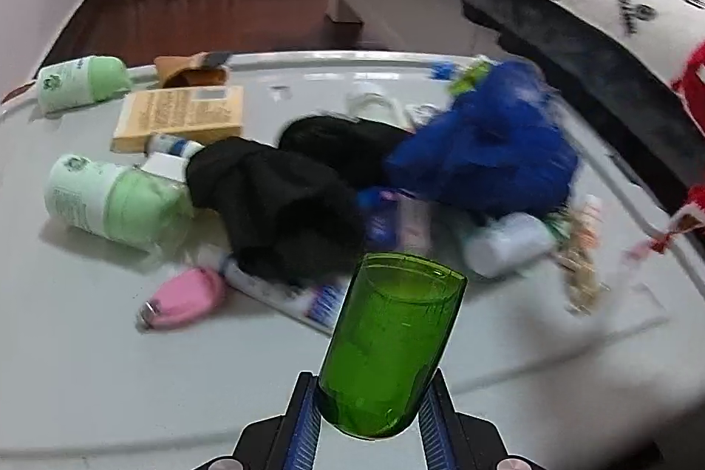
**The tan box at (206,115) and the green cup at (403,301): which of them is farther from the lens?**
the tan box

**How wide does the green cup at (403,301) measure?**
2.7 centimetres

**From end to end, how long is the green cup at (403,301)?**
4.6 centimetres

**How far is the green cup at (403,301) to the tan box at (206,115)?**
30.1 centimetres

